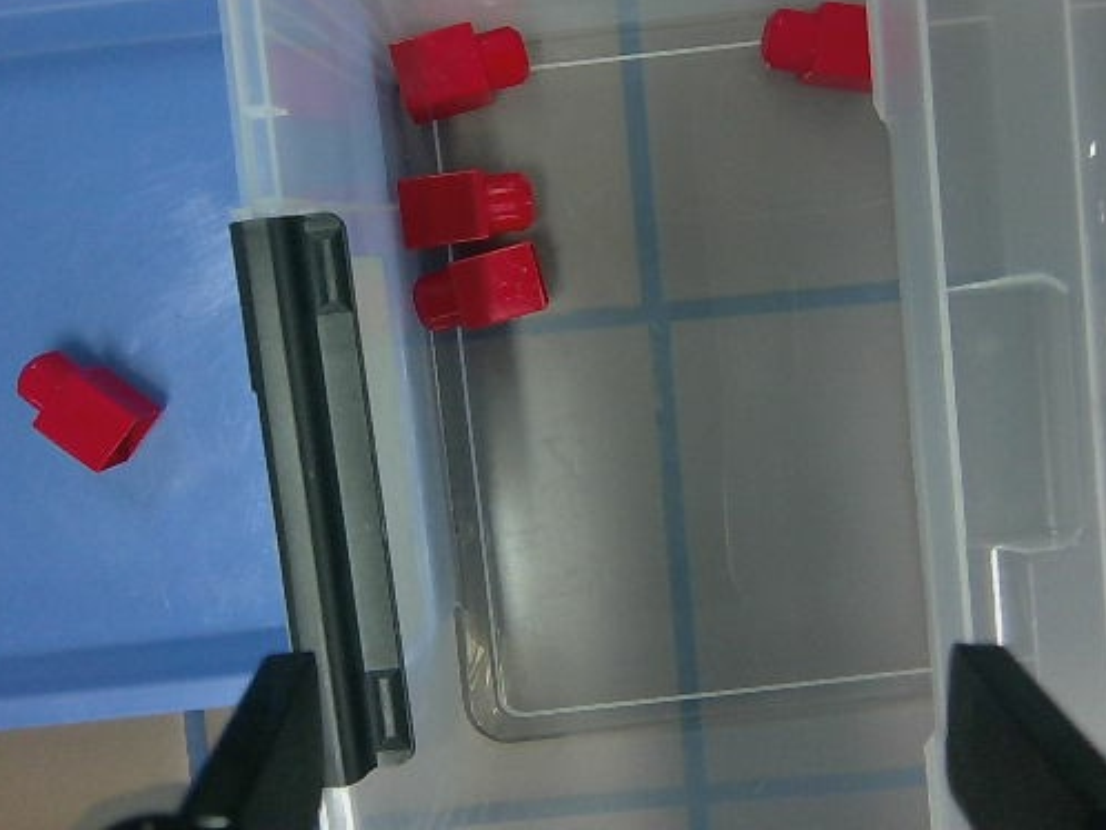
Side to side, the width of the red block at (94,418) is about 3.9 centimetres.
The scene depth at the red block at (94,418) is 46.0 centimetres.
